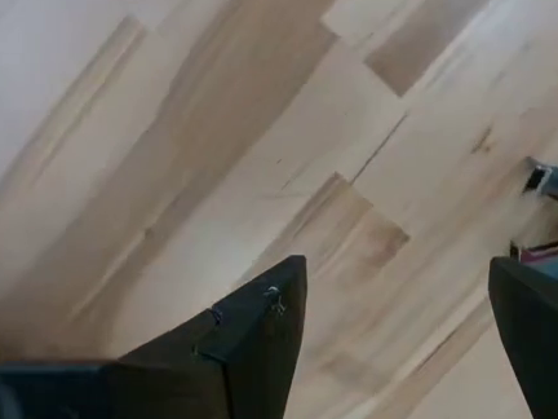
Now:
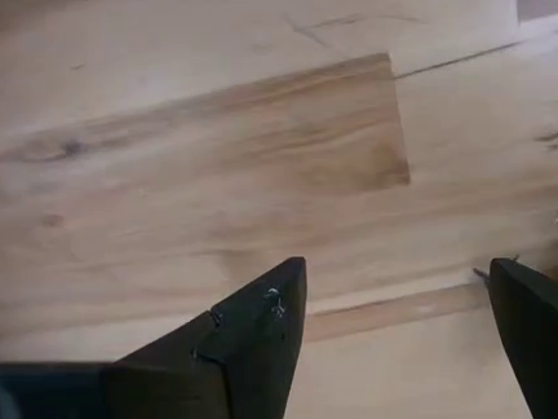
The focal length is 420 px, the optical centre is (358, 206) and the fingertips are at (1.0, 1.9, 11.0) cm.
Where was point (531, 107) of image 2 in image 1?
[451, 136]
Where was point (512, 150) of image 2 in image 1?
[461, 170]
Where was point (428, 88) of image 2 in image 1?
[376, 174]
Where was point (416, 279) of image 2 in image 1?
[463, 301]
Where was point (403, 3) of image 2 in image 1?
[323, 143]
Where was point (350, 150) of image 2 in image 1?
[355, 246]
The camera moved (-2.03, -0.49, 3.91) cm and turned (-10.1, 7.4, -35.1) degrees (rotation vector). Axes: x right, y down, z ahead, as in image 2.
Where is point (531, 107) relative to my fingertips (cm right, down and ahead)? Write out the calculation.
Same point in image 1: (451, 136)
Lens distortion: small
With the camera's turn undone = (451, 136) rotated by (10.1, -7.4, 35.1) degrees = (446, 116)
Disparity in x = 446 − 531 = -85 px
Pixels from centre = 446 − 358 = 88 px
Depth = (focal length × move right − pixels from centre × move ahead) / disparity = (420 × (-2.03) − 88 × 3.91) / (-85) = (-852.6 − 344.08) / (-85) = -1196.68 / (-85) = 14.1 cm
Right of the camera = (x − centre x) × depth / focal length = (531 − 358) × 14.1 / 420 = 5.8 cm
Down from the camera = (y − centre y) × depth / focal length = (107 − 206) × 14.1 / 420 = -3.3 cm
From the fingertips = (right, down, depth) − fingertips = (5.8, -3.3, 14.1) − (1.0, 1.9, 11.0) = (4.8, -5.2, 3.1) cm
Is that point where the fingertips would close? no
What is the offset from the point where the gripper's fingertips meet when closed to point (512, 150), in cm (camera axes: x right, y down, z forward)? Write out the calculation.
Same point in image 1: (461, 170)
Lens distortion: small
With the camera's turn undone = (461, 170) rotated by (10.1, -7.4, 35.1) degrees = (433, 150)
Disparity in x = 433 − 512 = -79 px
Pixels from centre = 433 − 358 = 75 px
Depth = (focal length × move right − pixels from centre × move ahead) / disparity = (420 × (-2.03) − 75 × 3.91) / (-79) = (-852.6 − 293.25) / (-79) = -1145.85 / (-79) = 14.5 cm
Right of the camera = (x − centre x) × depth / focal length = (512 − 358) × 14.5 / 420 = 5.3 cm
Down from the camera = (y − centre y) × depth / focal length = (150 − 206) × 14.5 / 420 = -1.9 cm
From the fingertips = (right, down, depth) − fingertips = (5.3, -1.9, 14.5) − (1.0, 1.9, 11.0) = (4.3, -3.8, 3.5) cm
Is that point where the fingertips would close? no
